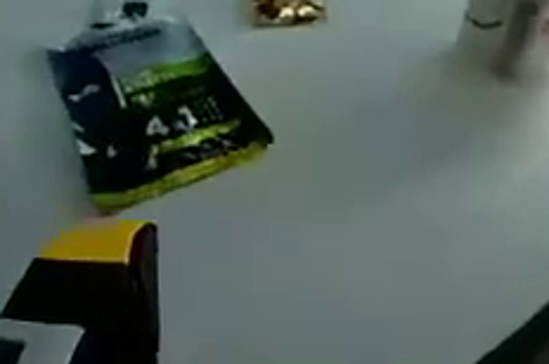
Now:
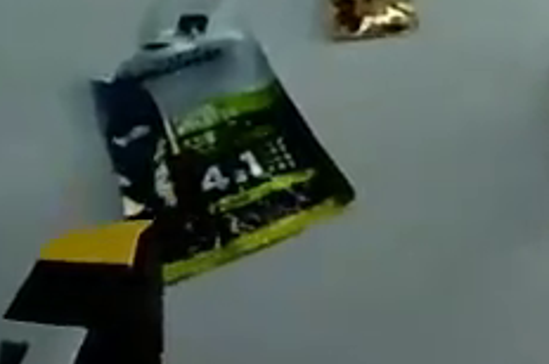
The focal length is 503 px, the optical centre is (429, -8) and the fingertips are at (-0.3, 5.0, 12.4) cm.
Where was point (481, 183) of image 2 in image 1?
[380, 136]
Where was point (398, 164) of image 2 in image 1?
[310, 119]
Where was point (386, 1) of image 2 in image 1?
out of view
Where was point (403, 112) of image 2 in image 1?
[314, 81]
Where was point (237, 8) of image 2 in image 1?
out of view
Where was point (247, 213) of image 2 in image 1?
[184, 154]
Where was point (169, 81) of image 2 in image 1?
[115, 52]
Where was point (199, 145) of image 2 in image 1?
[143, 101]
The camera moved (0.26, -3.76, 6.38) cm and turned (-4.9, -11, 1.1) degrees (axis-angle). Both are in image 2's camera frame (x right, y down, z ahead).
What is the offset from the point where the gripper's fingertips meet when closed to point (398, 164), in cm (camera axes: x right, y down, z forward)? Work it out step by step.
In image 1: (310, 119)
Lens distortion: small
Corrected for the turn = (310, 119) rotated by (4.9, 11, -1.1) degrees = (412, 73)
Parallax in y = 73 − 164 = -91 px
Pixels from centre = 73 − (-8) = 81 px
Depth = (focal length × move down − pixels from centre × move ahead) ÷ parallax = (503 × (-3.76) − 81 × 6.38) ÷ (-91) = (-1891.28 − 516.78) ÷ (-91) = -2408.06 ÷ (-91) = 26.5 cm
Right of the camera ≈ -1.7 cm
Down from the camera ≈ 9.4 cm
From the fingertips = (right, down, depth) − fingertips = (-1.7, 9.4, 26.5) − (-0.3, 5.0, 12.4) = (-1.4, 4.4, 14.1) cm
Between the fingers? no
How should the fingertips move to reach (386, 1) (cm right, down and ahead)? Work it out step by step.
In image 1: out of view, so can't triangulate
Depth by eye ≈ 37.7 cm
Right of the camera = (x − centre x) × depth ÷ focal length = (386 − 429) × 37.7 ÷ 503 = -3.2 cm
Down from the camera = (y − centre y) × depth ÷ focal length = (1 − (-8)) × 37.7 ÷ 503 = 0.7 cm
From the fingertips = (right, down, depth) − fingertips = (-3.2, 0.7, 37.7) − (-0.3, 5.0, 12.4) = (-2.9, -4.3, 25.3) cm
Between the fingers? no
